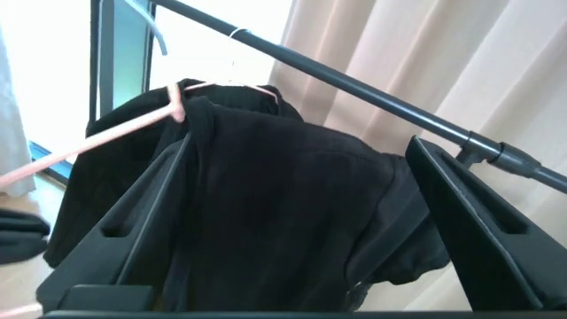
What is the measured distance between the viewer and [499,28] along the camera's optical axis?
0.504 meters

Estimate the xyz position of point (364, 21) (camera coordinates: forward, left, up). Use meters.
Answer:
(0.595, -0.172, 0.295)

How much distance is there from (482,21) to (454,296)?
2.279 ft

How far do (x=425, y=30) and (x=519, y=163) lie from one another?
328 mm

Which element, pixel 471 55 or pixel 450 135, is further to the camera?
pixel 471 55

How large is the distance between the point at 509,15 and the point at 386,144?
32.0cm

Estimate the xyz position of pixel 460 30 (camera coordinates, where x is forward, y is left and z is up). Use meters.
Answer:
(0.523, -0.330, 0.244)

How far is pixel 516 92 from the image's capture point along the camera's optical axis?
0.532 m

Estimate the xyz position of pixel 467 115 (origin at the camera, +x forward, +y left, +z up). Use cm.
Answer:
(58.1, -38.0, 9.5)

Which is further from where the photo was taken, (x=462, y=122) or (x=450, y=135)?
(x=462, y=122)

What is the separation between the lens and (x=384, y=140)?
67.1 cm

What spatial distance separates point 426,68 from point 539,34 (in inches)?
7.01

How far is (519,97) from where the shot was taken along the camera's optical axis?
1.744 feet

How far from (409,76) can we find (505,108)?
188 mm

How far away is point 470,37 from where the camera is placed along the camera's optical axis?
0.522 metres

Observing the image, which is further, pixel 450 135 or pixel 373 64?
pixel 373 64

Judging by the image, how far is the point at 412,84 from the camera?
1.968 ft

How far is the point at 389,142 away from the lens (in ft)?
2.183

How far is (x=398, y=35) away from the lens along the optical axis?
1.901ft

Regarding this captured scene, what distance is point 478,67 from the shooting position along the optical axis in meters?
0.544

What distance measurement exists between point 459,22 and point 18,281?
162.0 cm
